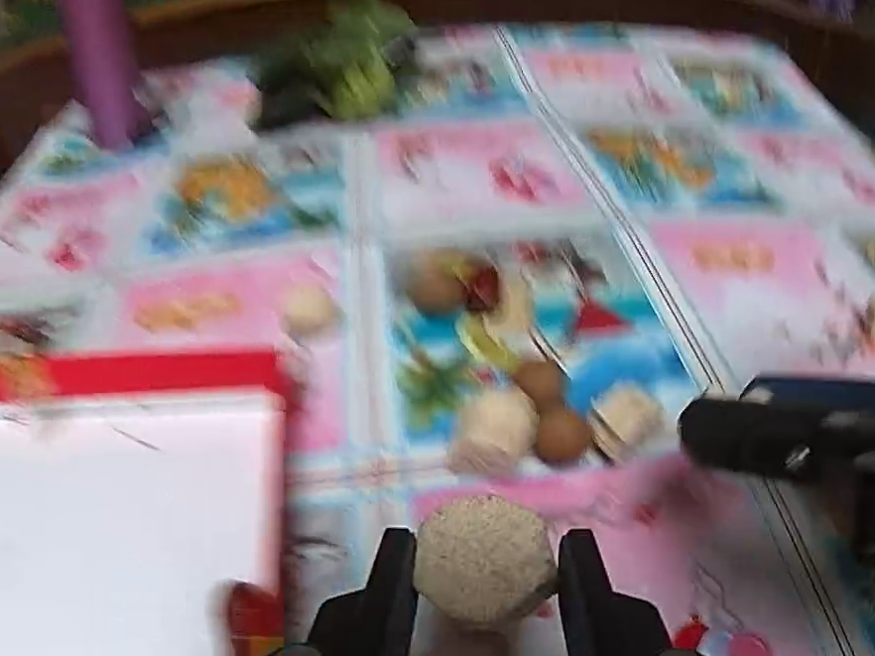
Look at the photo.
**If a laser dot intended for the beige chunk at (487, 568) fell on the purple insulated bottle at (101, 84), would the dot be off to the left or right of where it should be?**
Left.

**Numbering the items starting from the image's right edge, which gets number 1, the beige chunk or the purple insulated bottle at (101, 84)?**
The beige chunk.

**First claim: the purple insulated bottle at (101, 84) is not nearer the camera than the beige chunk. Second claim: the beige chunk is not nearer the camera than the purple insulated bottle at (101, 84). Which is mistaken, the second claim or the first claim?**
The second claim.

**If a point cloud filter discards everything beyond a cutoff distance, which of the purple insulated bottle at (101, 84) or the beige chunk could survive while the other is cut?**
The beige chunk.

